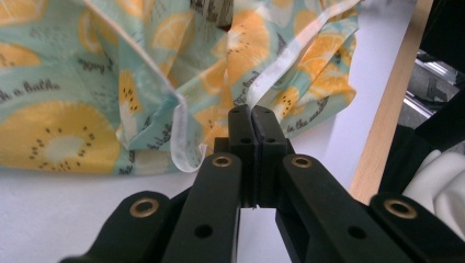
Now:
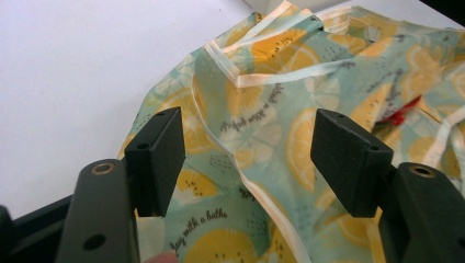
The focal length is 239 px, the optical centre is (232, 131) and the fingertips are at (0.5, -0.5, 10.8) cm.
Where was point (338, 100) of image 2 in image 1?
out of view
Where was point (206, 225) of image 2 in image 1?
[25, 97]
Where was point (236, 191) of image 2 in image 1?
[72, 61]
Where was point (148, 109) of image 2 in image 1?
out of view
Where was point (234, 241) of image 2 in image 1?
[74, 115]
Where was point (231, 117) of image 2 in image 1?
out of view
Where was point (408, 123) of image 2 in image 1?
out of view
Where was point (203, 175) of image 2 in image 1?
[16, 46]
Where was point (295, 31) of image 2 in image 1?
out of view
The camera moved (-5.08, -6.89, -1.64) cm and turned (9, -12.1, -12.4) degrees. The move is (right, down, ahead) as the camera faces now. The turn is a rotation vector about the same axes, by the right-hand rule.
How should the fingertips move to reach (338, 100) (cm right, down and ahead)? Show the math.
Match in image 1: out of view, so can't triangulate
Depth by eye ~ 15.4 cm
Right of the camera = (x - centre x) * depth / focal length = (338 - 232) * 15.4 / 239 = 6.8 cm
Down from the camera = (y - centre y) * depth / focal length = (100 - 131) * 15.4 / 239 = -2.0 cm
From the fingertips = (right, down, depth) - fingertips = (6.8, -2.0, 15.4) - (0.5, -0.5, 10.8) = (6.3, -1.5, 4.6) cm
Is that point where the fingertips would close? no
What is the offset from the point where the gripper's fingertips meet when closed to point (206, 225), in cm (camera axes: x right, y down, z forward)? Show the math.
Match in image 1: (25, 97)
Lens distortion: small
Without the rotation = (25, 97) rotated by (-9, 12.1, 12.4) degrees = (109, 105)
Parallax in y = 105 - 225 = -120 px
Pixels from centre = 105 - 131 = -26 px
Depth = (focal length * move down - pixels from centre * move ahead) / parallax = (239 * (-6.89) - (-26) * (-1.64)) / (-120) = (-1646.71 - 42.64) / (-120) = -1689.35 / (-120) = 14.1 cm
Right of the camera = (x - centre x) * depth / focal length = (206 - 232) * 14.1 / 239 = -1.5 cm
Down from the camera = (y - centre y) * depth / focal length = (225 - 131) * 14.1 / 239 = 5.5 cm
From the fingertips = (right, down, depth) - fingertips = (-1.5, 5.5, 14.1) - (0.5, -0.5, 10.8) = (-2.0, 6.0, 3.3) cm
Is that point where the fingertips would close? no
